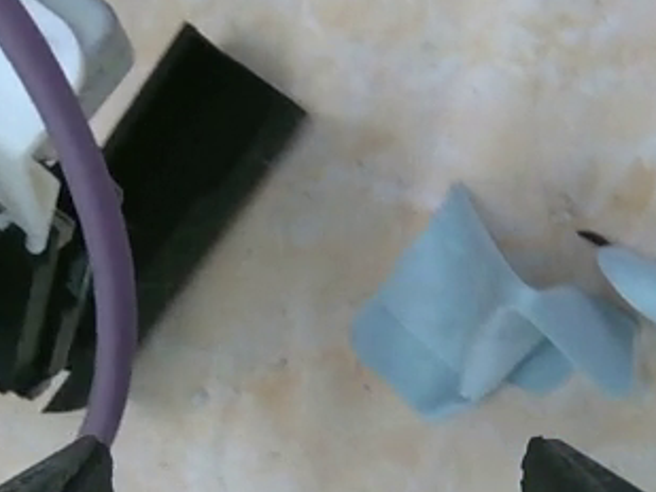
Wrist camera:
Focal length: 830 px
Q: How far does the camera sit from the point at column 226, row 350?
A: About 36 centimetres
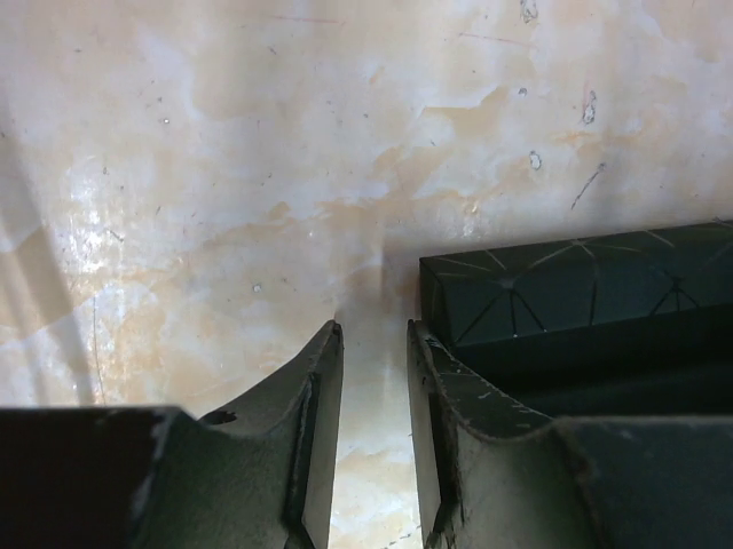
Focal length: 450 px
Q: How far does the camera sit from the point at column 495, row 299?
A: About 13 centimetres
